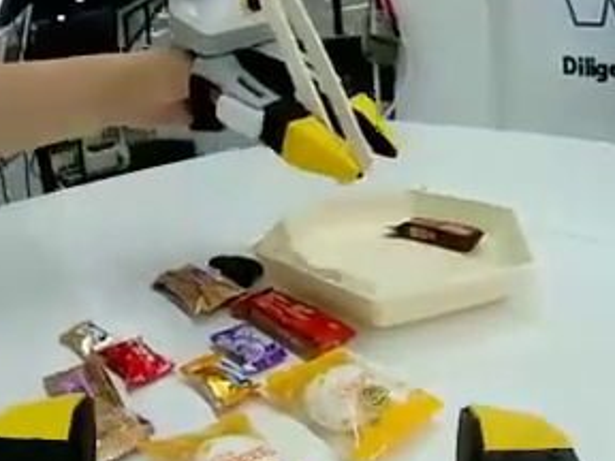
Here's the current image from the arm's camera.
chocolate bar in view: Yes.
